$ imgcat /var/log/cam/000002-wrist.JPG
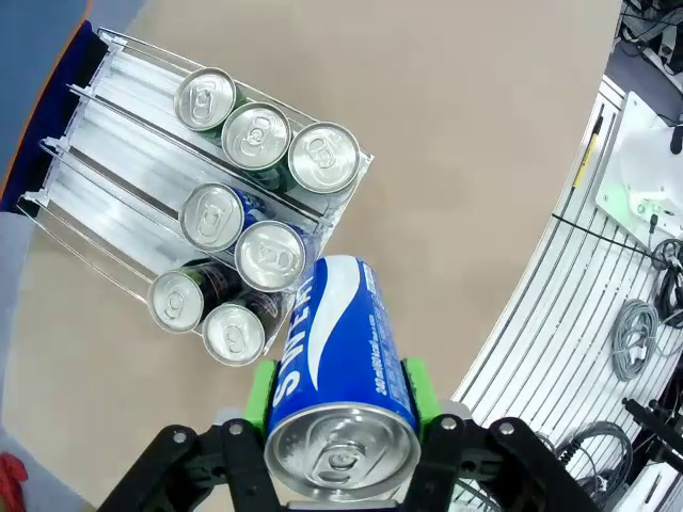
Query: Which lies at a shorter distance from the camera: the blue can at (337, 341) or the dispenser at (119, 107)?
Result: the blue can
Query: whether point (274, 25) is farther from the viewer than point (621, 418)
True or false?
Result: false
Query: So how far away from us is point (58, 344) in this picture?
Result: 42.6 centimetres
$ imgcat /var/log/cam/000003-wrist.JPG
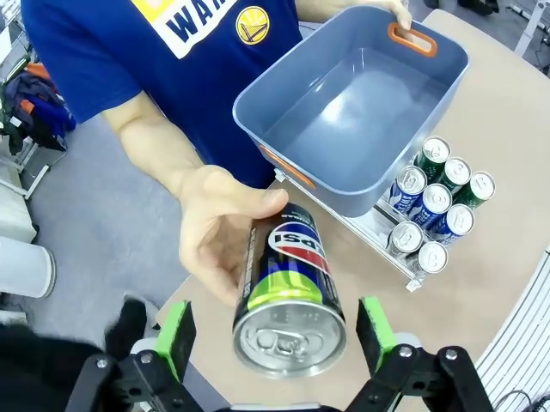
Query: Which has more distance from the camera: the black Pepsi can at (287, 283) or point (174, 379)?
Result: the black Pepsi can at (287, 283)
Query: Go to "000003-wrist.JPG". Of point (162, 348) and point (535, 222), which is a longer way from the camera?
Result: point (535, 222)
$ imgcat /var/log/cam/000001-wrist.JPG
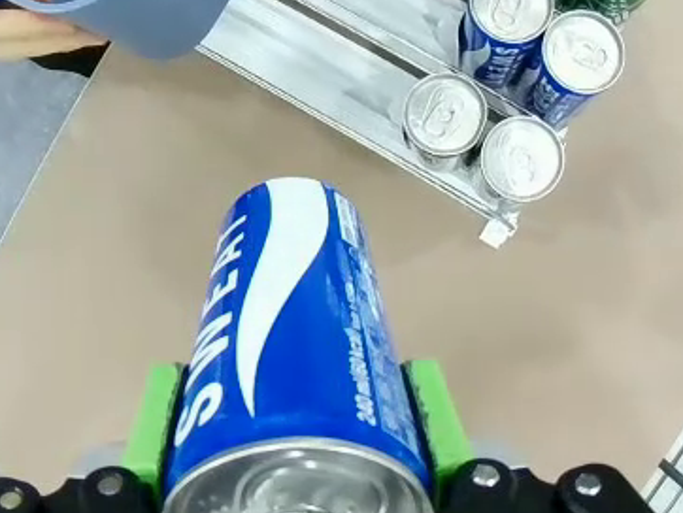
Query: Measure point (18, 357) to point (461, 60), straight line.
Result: 47.2 centimetres
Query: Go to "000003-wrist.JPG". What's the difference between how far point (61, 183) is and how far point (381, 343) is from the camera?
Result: 194.6 centimetres
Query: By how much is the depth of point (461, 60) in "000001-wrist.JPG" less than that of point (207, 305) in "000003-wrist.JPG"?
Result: 15.8 centimetres
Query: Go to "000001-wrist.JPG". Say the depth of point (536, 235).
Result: 52.7 centimetres
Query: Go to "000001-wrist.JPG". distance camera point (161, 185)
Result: 56.1 centimetres
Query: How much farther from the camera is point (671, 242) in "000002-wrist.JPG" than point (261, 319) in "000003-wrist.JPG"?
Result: 40.6 centimetres
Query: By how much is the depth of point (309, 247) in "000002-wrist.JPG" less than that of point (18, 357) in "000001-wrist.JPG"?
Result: 28.6 centimetres
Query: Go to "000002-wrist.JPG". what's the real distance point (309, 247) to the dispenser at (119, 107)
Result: 32.0 centimetres
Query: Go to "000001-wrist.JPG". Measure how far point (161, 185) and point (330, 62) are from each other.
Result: 17.7 centimetres
